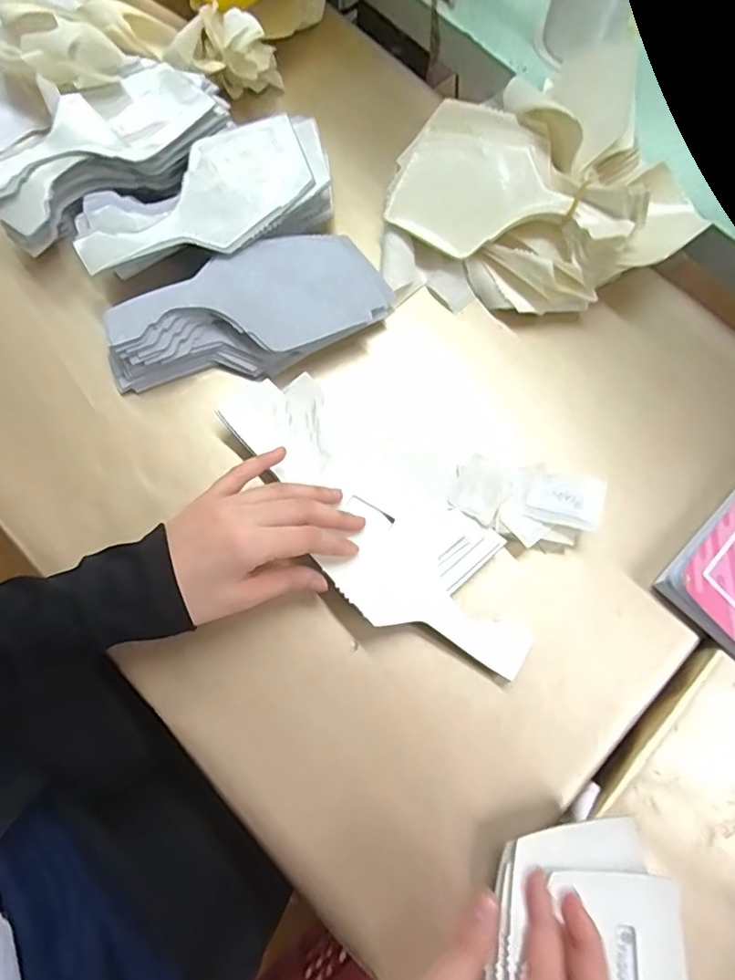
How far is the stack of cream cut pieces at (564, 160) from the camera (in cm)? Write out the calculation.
Endpoints: (383, 276), (662, 164)
True span ≈ 24.1 cm
Span in pixels = sqrt((662 - 383)^2 + (276 - 164)^2) = 301 px
Focal length ≈ 570 px
Depth = focal length * true span / span in pixels = 570 * 24.1 / 301 = 45.6 cm
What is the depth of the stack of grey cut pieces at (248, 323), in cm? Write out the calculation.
Endpoints: (109, 366), (377, 271)
True span ≈ 21.6 cm
Span in pixels = sqrt((377 - 109)^2 + (366 - 271)^2) = 284 px
Depth = focal length * true span / span in pixels = 570 * 21.6 / 284 = 43.4 cm
